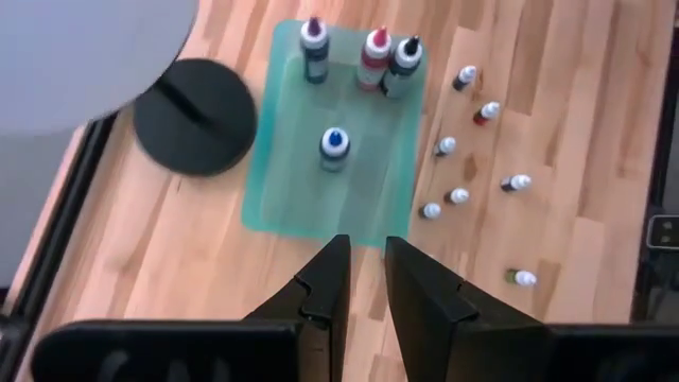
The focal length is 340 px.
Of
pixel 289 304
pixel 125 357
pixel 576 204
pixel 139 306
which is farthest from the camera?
pixel 576 204

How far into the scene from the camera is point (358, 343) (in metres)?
0.426

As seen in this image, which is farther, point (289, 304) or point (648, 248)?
point (648, 248)

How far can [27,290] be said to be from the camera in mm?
397

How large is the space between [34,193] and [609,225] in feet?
2.455

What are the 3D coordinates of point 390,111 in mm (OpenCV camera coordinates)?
(67, -113, 472)

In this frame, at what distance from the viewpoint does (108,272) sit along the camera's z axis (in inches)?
16.53

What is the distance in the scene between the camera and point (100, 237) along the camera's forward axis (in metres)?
0.425

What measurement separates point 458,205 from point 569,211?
15.5cm

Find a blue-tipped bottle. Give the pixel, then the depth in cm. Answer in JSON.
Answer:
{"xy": [334, 146], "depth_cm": 36.4}

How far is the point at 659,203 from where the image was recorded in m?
0.470

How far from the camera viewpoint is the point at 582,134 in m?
0.484

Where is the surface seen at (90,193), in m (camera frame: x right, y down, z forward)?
(-0.319, -0.001, 0.432)

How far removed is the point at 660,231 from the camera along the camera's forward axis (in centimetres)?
43.7

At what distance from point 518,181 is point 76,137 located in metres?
0.564

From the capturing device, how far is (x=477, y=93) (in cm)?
48.3

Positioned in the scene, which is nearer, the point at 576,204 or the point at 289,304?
the point at 289,304

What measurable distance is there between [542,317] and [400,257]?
45.6 centimetres
